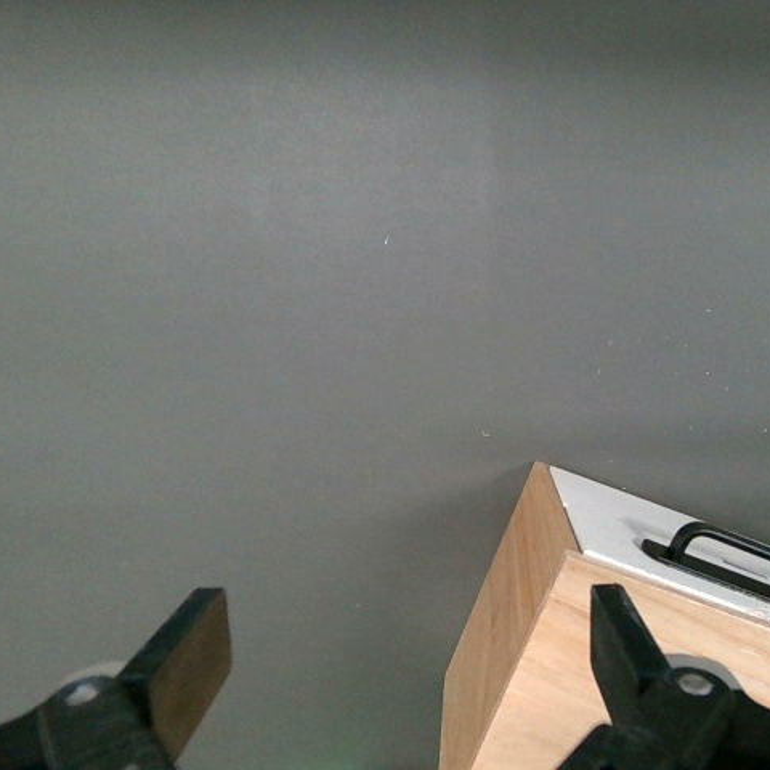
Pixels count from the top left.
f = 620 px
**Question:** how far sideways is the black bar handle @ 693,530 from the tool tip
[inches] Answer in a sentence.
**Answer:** To line the gripper up with the black bar handle @ 693,530, it needs to move 7.3 inches to the right.

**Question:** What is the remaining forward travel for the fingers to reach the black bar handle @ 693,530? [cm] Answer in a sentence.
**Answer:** To be level with the black bar handle @ 693,530, the gripper must still advance 28.1 centimeters.

